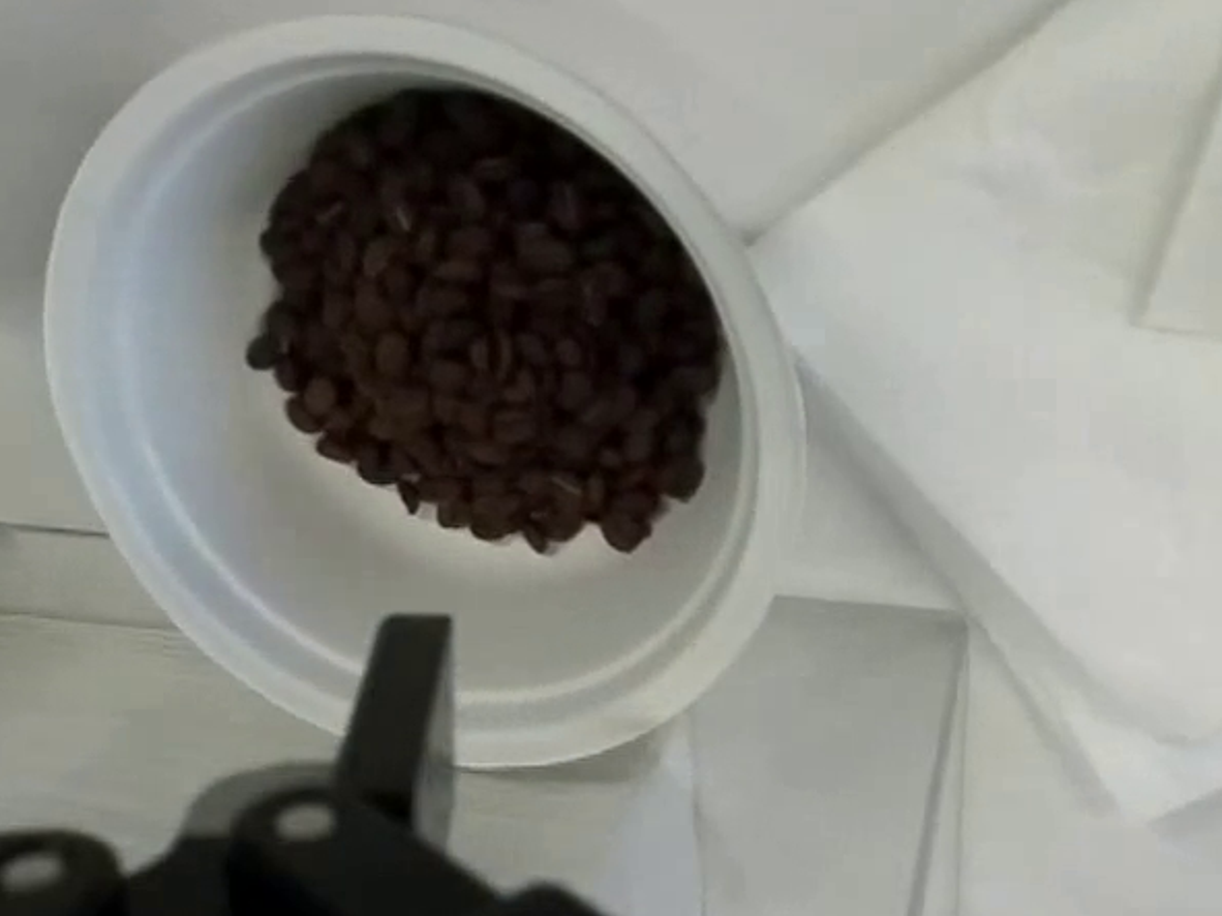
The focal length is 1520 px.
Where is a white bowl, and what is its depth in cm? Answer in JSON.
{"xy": [280, 553], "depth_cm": 34.2}
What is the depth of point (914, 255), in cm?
28.8
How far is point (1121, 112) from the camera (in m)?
0.268
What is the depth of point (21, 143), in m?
0.353
